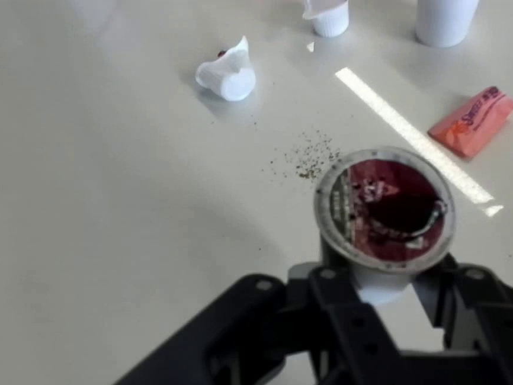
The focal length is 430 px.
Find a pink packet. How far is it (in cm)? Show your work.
Pixel: (464, 131)
Opposite edges: (447, 148), (502, 93)
Span in the image = √((502 − 447)² + (148 − 93)²) = 78 px
Actual span ≈ 4.9 cm
Depth = focal length × actual span / span in the image = 430 × 4.9 / 78 = 27.0 cm
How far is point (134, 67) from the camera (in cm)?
33.9
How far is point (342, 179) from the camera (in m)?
0.155
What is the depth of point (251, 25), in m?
0.348
